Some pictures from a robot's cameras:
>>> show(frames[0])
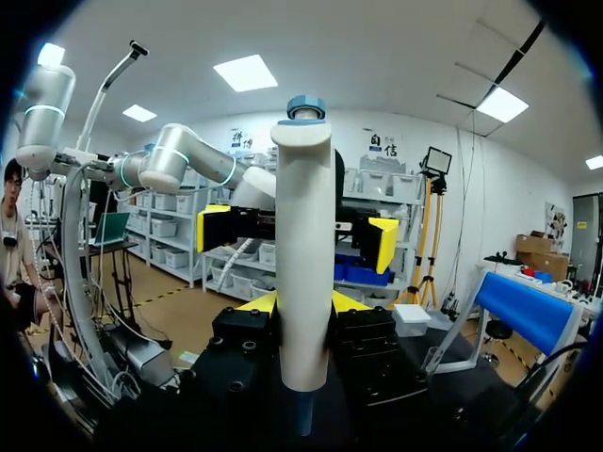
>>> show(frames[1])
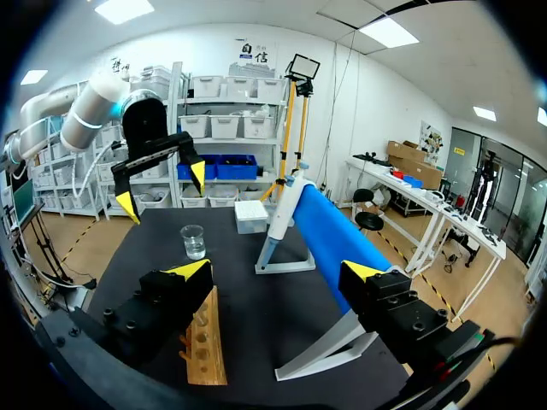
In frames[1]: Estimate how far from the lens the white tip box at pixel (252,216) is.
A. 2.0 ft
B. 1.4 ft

A.

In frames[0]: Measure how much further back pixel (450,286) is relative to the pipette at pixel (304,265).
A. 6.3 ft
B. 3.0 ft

A.

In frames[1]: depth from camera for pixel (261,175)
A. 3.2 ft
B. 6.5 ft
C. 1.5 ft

B.

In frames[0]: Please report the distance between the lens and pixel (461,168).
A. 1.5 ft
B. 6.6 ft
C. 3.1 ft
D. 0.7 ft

B.

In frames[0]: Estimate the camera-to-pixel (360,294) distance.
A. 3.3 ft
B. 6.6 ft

B.

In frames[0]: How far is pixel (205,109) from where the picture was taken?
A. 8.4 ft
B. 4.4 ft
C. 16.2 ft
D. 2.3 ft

A.

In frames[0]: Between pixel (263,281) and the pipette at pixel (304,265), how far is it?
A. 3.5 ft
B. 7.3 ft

B.

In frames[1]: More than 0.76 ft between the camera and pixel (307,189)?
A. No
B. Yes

B.

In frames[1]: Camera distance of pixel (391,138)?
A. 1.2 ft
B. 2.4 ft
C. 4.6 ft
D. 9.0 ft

D.

